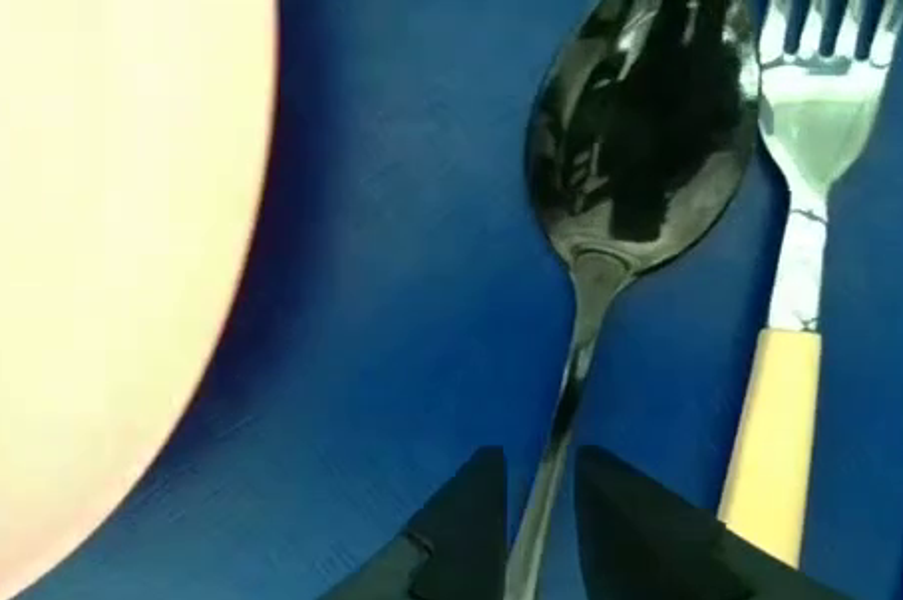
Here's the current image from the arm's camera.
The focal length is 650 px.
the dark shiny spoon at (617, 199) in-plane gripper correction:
right by 0.5 inches and up by 1.6 inches
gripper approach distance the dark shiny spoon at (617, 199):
1.2 inches
